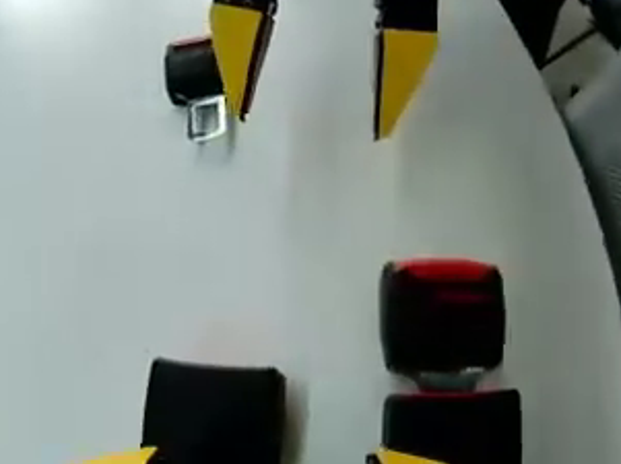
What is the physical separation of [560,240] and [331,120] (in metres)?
0.148

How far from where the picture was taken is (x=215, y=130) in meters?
0.250

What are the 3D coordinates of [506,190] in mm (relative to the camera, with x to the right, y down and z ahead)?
(110, -23, 226)

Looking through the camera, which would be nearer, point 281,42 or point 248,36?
point 248,36

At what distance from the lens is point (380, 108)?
0.168m

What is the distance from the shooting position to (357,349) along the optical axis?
18.9cm

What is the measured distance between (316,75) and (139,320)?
186 millimetres

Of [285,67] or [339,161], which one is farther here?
[285,67]

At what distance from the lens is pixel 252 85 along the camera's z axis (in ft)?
0.564

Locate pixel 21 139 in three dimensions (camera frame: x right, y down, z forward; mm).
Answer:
(-208, -70, 263)

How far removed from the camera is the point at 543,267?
0.204 metres

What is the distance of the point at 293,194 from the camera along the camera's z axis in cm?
22.8

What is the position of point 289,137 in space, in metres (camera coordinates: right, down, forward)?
(-0.011, -0.054, 0.248)

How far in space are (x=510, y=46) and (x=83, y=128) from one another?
317 mm

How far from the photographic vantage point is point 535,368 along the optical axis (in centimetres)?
18.0

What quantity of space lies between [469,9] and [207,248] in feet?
0.934

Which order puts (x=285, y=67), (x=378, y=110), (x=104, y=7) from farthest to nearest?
(x=104, y=7), (x=285, y=67), (x=378, y=110)

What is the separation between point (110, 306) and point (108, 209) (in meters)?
0.060

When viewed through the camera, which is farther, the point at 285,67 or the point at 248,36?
the point at 285,67

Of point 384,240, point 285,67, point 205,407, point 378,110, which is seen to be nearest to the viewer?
point 205,407

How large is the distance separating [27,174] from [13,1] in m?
0.334

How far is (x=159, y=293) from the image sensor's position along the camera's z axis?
204mm

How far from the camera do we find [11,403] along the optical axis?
174 millimetres
